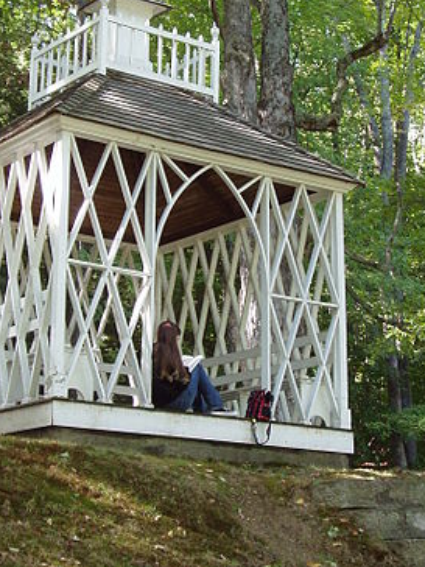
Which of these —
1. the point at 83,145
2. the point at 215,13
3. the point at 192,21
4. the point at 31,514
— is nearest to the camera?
the point at 31,514

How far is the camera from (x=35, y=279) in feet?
35.3

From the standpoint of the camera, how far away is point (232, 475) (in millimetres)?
9923

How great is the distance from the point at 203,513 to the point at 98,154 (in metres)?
5.81

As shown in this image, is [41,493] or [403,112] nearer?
[41,493]

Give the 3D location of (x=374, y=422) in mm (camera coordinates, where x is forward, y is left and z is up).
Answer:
(21246, -3076, -2643)

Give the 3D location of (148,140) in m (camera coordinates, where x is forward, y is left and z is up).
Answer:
(11.10, 0.64, 1.43)

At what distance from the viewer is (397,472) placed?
38.6ft

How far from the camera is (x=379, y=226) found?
21.6 m

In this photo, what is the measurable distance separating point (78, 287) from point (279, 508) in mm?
6549

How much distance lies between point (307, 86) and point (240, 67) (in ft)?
35.7

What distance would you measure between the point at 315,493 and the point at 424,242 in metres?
13.2

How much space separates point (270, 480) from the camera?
10048 millimetres

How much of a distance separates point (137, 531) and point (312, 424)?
4.48m

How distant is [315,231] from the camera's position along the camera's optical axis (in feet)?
41.8

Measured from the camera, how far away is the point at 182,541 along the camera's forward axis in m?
8.28

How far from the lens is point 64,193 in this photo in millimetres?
10399

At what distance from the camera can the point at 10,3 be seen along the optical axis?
23.5 metres

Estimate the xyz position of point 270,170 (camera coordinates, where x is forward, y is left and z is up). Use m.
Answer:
(12.22, -0.64, 1.25)

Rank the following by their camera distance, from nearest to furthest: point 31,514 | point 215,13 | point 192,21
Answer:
1. point 31,514
2. point 215,13
3. point 192,21

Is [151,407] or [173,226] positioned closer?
[151,407]

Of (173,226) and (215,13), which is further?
(215,13)

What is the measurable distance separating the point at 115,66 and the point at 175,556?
6.60 metres
